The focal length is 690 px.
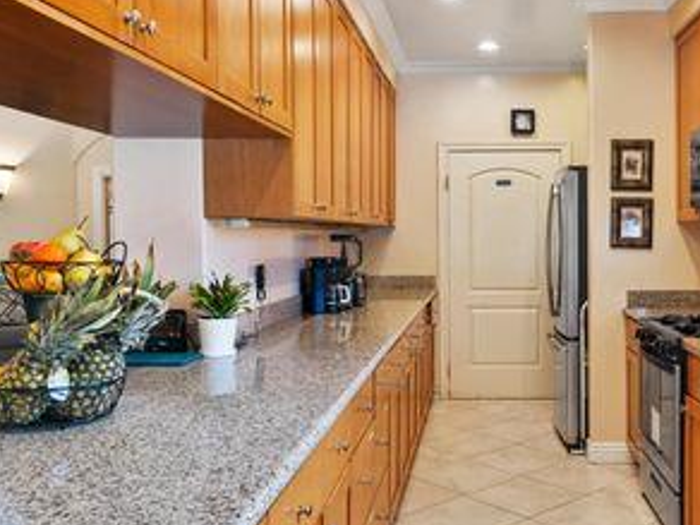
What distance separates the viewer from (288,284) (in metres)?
3.93

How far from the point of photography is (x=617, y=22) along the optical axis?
3832mm

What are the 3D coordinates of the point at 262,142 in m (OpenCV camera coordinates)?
(-0.31, -0.46, 2.70)

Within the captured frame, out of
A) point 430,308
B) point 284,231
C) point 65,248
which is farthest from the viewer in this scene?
point 430,308

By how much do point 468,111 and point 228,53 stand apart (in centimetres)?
378

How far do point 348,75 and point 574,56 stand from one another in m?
2.26

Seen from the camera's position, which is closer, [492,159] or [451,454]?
[451,454]

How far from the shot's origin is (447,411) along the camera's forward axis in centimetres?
529

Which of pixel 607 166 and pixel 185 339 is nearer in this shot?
pixel 185 339

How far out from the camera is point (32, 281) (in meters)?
1.64

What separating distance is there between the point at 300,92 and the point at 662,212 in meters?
2.28

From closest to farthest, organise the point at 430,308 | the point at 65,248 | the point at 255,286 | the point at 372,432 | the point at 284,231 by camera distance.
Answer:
the point at 65,248, the point at 372,432, the point at 255,286, the point at 284,231, the point at 430,308

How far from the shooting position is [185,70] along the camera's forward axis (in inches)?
69.5

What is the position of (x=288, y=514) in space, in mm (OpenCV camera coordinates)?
(-105, 474, 1371)

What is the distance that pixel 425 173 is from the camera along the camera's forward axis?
5.60 m

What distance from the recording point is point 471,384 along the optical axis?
18.4 ft

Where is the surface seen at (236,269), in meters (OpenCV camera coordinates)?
(-0.46, 0.03, 3.06)

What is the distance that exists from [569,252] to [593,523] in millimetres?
1581

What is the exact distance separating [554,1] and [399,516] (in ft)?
9.77

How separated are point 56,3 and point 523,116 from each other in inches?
181

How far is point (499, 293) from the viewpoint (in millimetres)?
5520

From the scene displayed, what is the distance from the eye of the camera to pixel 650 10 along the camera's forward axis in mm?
3787
